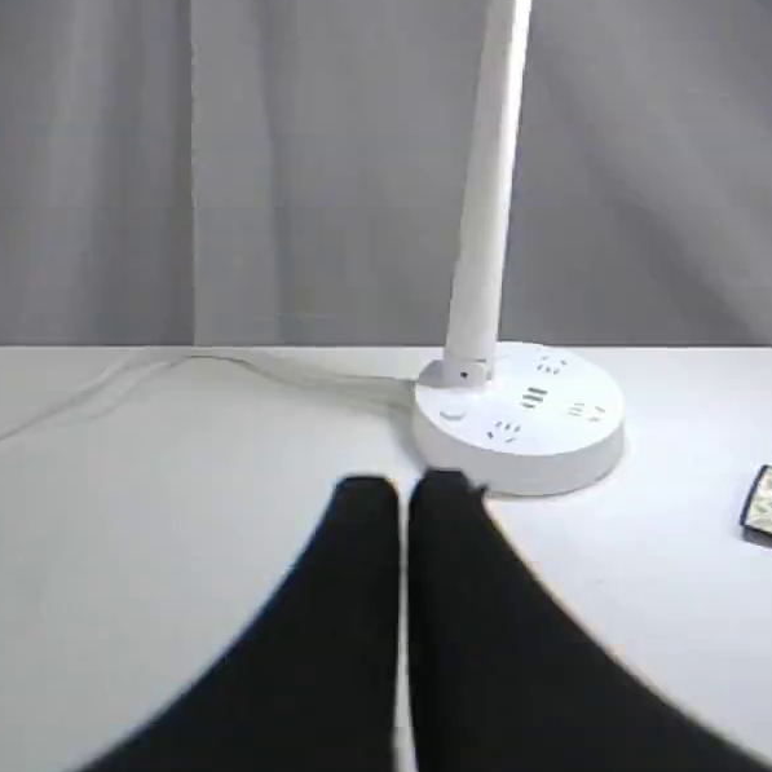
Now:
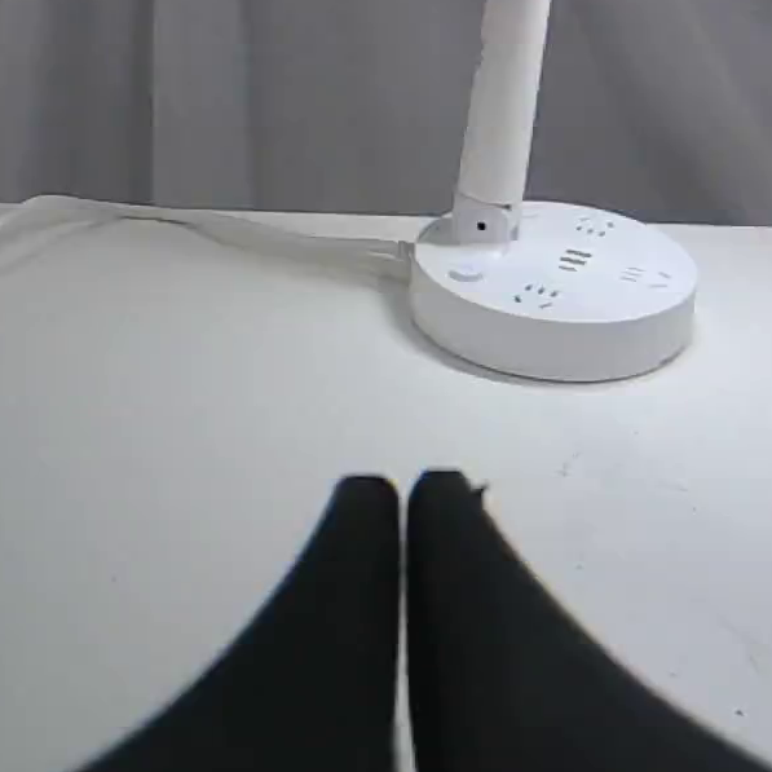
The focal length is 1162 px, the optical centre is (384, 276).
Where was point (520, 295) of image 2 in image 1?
[492, 431]
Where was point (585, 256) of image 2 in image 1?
[542, 393]
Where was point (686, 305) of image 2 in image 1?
[615, 435]
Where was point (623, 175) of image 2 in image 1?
[605, 243]
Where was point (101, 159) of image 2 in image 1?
[147, 248]
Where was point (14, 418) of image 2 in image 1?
[132, 539]
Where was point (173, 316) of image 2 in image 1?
[237, 448]
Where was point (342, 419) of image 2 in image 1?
hidden
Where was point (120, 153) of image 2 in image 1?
[163, 242]
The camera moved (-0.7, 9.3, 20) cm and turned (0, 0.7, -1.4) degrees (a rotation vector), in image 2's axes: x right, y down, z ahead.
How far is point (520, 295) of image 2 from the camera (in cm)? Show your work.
In image 1: (492, 431)
Lens distortion: small
Corrected for the turn = (492, 431) rotated by (0, -0.7, 1.4) degrees = (474, 433)
Disparity in y = 433 - 295 = 138 px
Pixels from centre = 433 - 276 = 157 px
Depth = (focal length * move down - pixels from centre * move ahead) / disparity = (1162 * 9.3 - 157 * 20) / 138 = (10806.6 - 3140) / 138 = 7666.6 / 138 = 55.6 cm
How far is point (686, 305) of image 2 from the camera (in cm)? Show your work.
In image 1: (615, 435)
Lens distortion: small
Corrected for the turn = (615, 435) rotated by (0, -0.7, 1.4) degrees = (596, 440)
Disparity in y = 440 - 305 = 135 px
Pixels from centre = 440 - 276 = 164 px
Depth = (focal length * move down - pixels from centre * move ahead) / disparity = (1162 * 9.3 - 164 * 20) / 135 = (10806.6 - 3280) / 135 = 7526.6 / 135 = 55.8 cm
